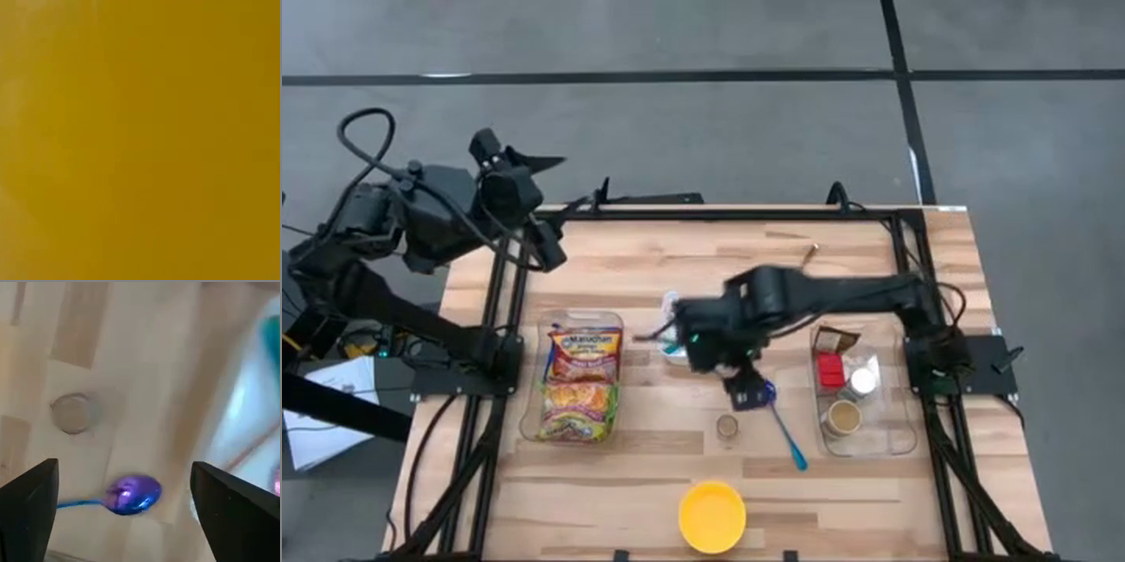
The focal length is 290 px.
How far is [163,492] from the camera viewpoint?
328mm

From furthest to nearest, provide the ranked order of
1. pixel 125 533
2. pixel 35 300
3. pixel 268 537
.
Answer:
pixel 125 533, pixel 35 300, pixel 268 537

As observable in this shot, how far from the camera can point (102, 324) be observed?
0.306m

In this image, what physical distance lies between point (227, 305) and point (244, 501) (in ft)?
0.900

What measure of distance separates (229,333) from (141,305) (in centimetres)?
9.5

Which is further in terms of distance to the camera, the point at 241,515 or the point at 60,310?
the point at 60,310

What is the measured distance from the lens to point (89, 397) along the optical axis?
314 millimetres

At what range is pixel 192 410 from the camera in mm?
319

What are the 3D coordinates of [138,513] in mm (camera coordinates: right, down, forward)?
(-2, 104, 330)

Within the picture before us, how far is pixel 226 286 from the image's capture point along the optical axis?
0.305 metres

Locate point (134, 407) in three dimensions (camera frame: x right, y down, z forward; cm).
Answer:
(-0.7, -1.6, 31.7)

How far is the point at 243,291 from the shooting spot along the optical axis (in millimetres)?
306

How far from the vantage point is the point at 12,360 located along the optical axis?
307mm

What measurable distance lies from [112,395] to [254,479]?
0.173 metres

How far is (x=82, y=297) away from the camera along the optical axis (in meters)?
0.302

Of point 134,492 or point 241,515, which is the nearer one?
point 241,515

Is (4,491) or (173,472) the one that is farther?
(173,472)

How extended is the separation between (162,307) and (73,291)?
9.5cm

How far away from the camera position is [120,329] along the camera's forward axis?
30.7 cm

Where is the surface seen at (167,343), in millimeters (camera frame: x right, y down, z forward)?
(28, -82, 310)

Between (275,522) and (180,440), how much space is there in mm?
254

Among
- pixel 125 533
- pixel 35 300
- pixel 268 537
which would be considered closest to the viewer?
pixel 268 537

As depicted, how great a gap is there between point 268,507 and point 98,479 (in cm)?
26.7
